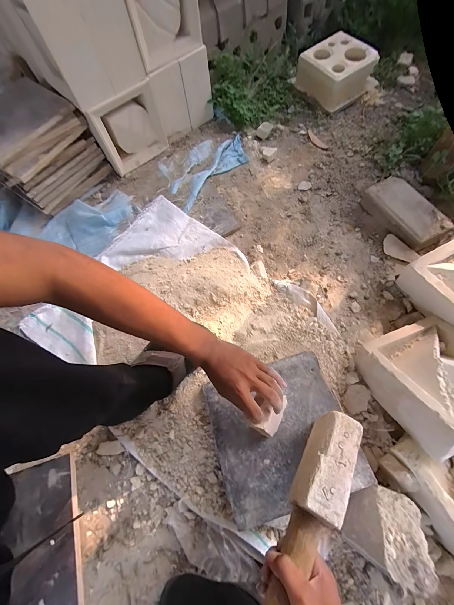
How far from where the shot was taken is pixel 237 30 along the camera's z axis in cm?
87.9

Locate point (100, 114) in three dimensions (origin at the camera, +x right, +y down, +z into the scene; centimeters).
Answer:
(-34.7, -51.7, 69.4)

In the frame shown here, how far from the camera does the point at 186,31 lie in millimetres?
745

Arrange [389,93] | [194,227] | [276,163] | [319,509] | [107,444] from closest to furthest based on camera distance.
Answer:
[319,509]
[107,444]
[194,227]
[276,163]
[389,93]

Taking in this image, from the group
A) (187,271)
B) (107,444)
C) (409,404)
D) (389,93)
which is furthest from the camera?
(389,93)

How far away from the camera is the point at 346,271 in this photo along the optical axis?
2.170 feet

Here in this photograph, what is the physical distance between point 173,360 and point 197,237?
0.391m

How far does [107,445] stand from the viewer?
0.545 m

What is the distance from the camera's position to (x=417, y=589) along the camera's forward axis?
1.172 ft

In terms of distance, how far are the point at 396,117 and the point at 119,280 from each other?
3.758ft

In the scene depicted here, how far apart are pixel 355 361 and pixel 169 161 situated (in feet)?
2.770

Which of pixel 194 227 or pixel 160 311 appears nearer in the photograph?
pixel 160 311

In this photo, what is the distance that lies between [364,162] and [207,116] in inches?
22.73

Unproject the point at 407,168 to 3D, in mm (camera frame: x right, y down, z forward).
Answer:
(552, -411, 772)

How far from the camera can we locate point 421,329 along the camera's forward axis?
0.530 m

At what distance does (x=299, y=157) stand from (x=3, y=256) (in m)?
0.914

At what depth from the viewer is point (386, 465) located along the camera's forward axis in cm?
44.8

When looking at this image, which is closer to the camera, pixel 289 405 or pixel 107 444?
pixel 289 405

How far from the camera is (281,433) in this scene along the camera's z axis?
0.470 meters

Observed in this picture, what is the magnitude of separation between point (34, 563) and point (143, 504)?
0.179 metres

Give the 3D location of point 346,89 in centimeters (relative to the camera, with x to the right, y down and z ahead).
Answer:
(43.8, -78.4, 92.7)

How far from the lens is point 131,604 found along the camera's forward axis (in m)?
0.450

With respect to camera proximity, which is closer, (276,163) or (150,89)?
(150,89)
